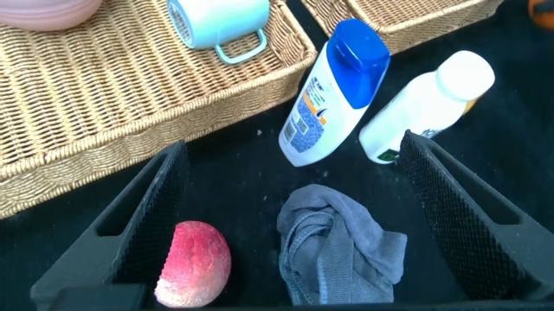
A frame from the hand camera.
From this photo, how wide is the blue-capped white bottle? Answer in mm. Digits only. 55
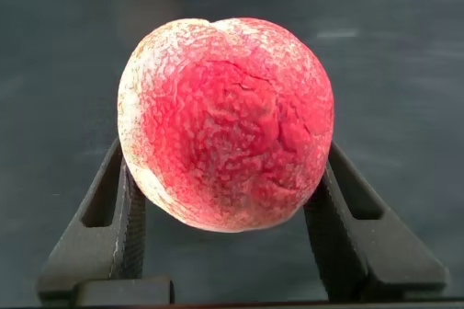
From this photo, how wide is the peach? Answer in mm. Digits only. 55
